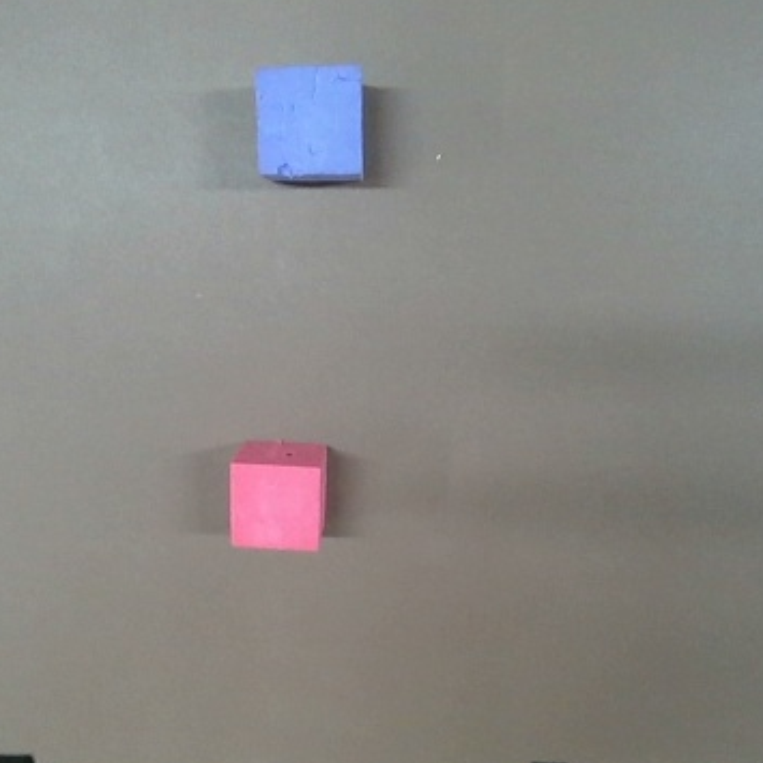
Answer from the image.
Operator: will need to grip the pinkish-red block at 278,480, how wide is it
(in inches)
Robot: 2.5
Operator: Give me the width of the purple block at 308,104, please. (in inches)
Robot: 2.4
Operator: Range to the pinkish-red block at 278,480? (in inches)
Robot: 21.6
